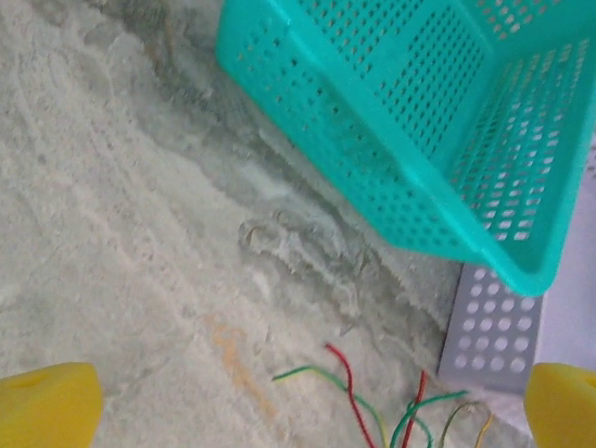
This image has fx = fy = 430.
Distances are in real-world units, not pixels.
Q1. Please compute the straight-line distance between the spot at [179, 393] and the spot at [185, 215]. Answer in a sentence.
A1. Going straight from the spot at [179, 393] to the spot at [185, 215] covers 3.7 inches.

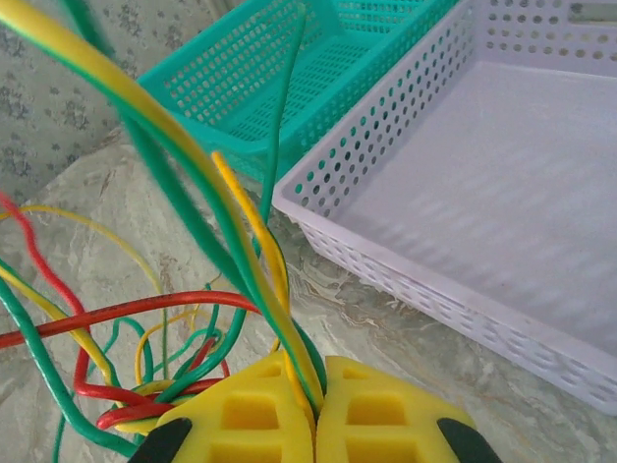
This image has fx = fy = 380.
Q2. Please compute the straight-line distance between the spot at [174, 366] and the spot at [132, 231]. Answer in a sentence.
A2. Going straight from the spot at [174, 366] to the spot at [132, 231] covers 7.6 inches.

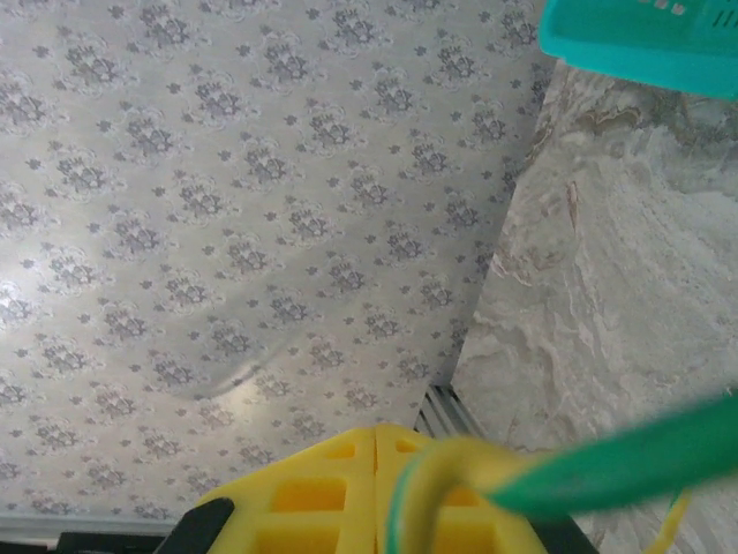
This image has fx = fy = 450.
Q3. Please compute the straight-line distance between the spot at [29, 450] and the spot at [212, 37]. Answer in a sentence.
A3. Going straight from the spot at [29, 450] to the spot at [212, 37] covers 22.4 inches.

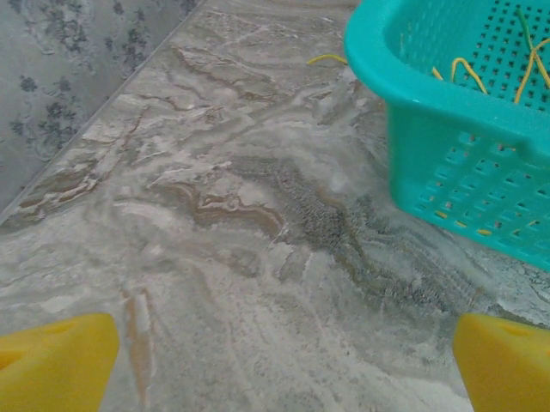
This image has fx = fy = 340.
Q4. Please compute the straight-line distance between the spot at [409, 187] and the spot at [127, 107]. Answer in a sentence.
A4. Going straight from the spot at [409, 187] to the spot at [127, 107] covers 8.1 inches.

